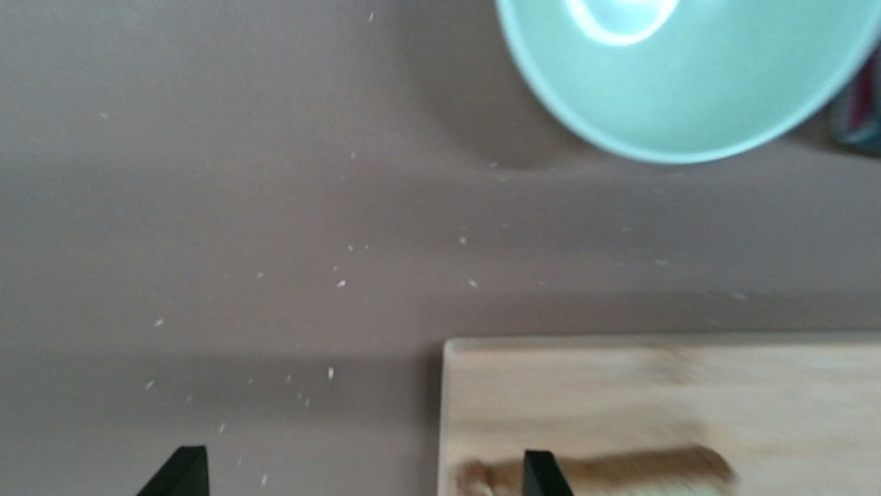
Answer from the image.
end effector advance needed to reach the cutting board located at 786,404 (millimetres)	84
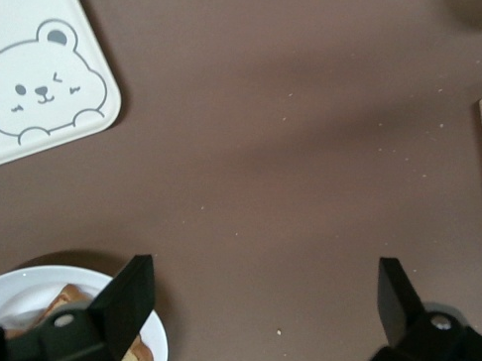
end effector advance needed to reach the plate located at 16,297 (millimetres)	231
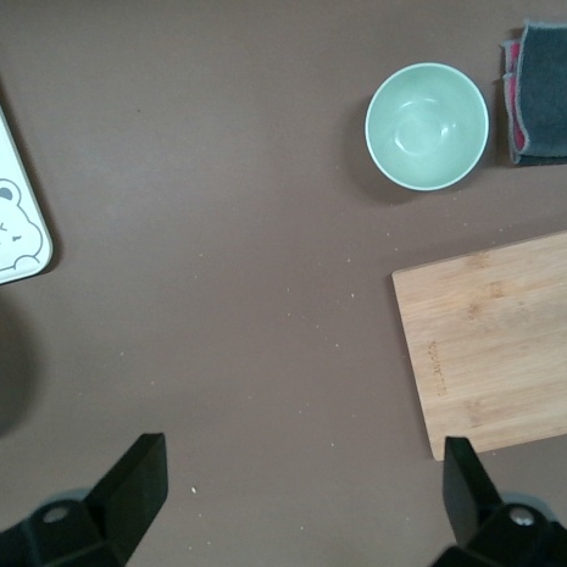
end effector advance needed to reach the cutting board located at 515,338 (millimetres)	365
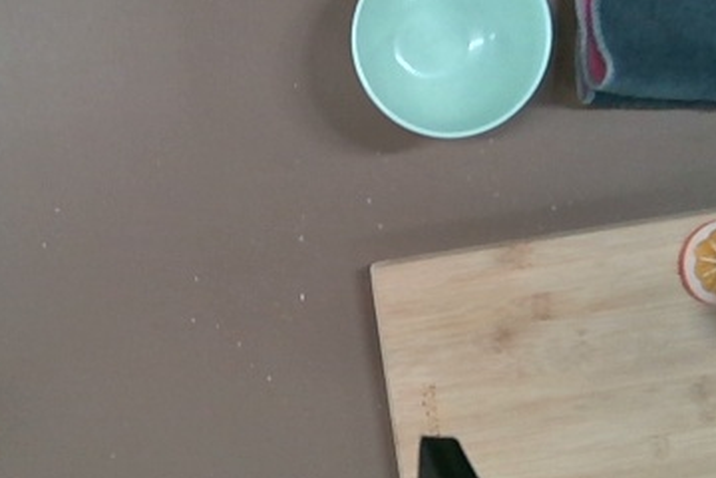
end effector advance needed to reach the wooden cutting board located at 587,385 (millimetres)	342
